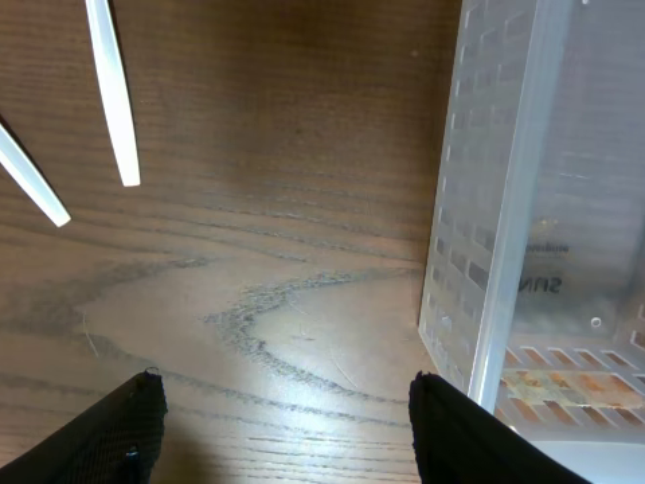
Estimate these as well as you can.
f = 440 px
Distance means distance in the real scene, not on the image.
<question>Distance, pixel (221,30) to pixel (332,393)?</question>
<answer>About 0.183 meters apart.</answer>
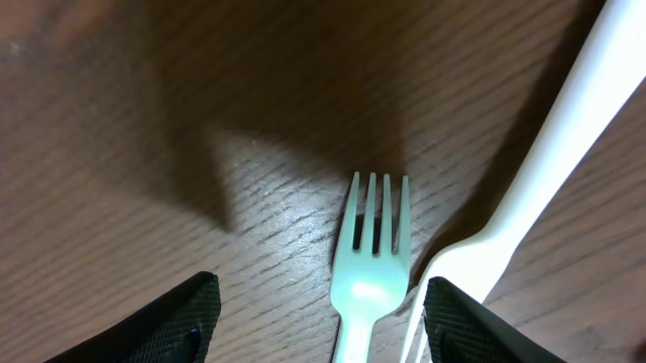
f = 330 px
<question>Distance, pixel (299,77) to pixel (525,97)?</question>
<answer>About 0.065 meters apart.</answer>
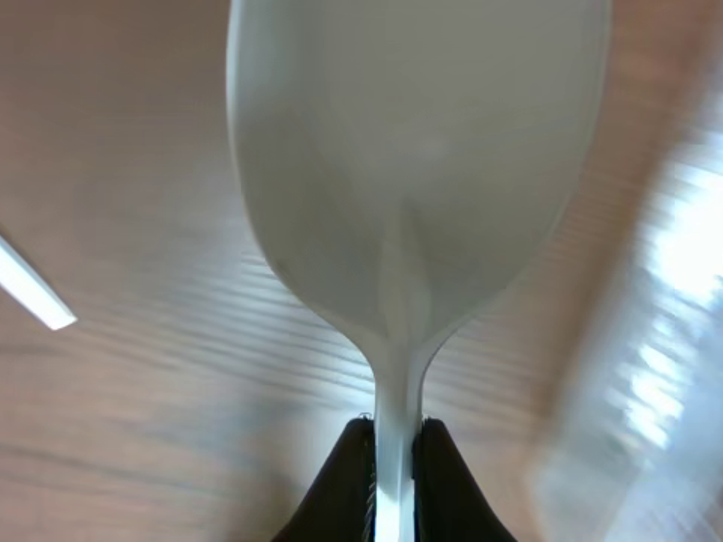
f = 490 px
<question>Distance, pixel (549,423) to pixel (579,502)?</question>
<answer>About 0.064 meters apart.</answer>
